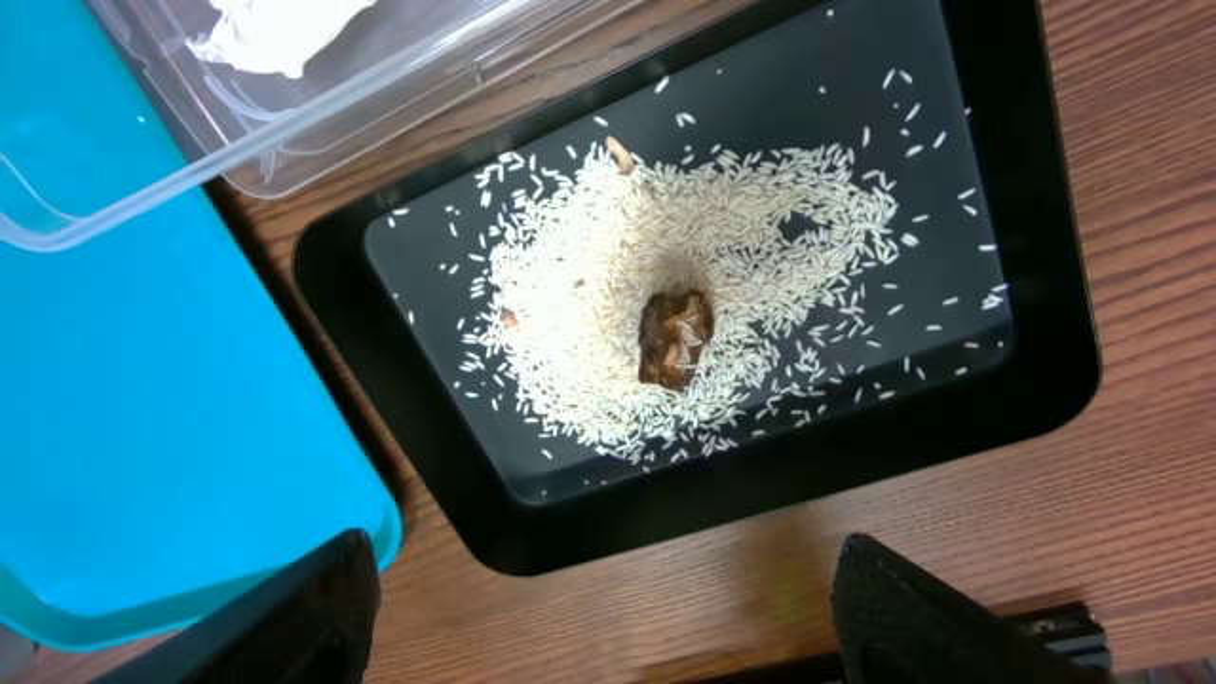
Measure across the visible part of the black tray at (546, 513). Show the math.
Real size ~ 27.4 cm
Opposite edges: (354, 372), (1064, 171)
Size in pixels = sqrt((1064 - 354)**2 + (372 - 171)**2) = 738 px
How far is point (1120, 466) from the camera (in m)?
0.283
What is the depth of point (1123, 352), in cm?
26.1
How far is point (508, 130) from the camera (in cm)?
24.8
